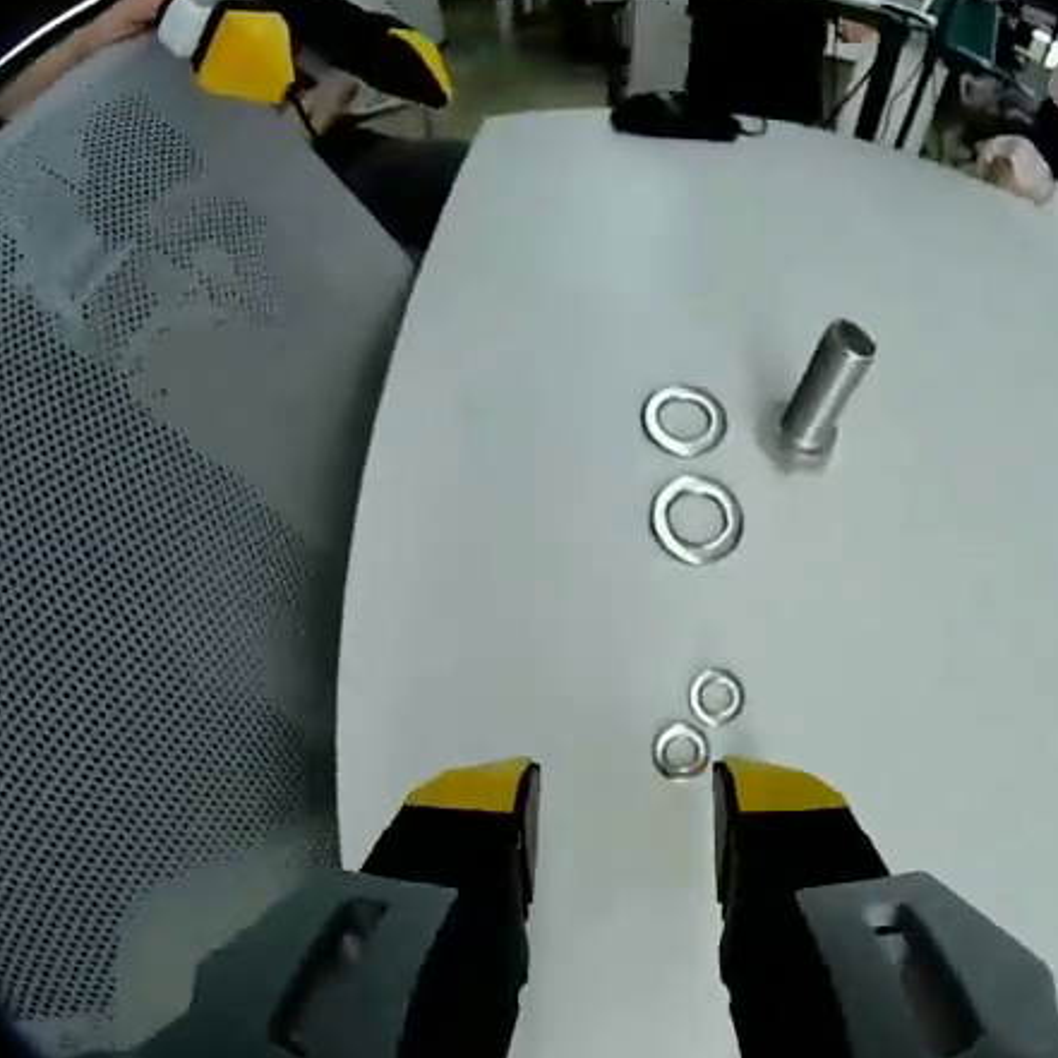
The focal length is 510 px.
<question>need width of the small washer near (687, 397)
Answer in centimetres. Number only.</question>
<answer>3.5</answer>
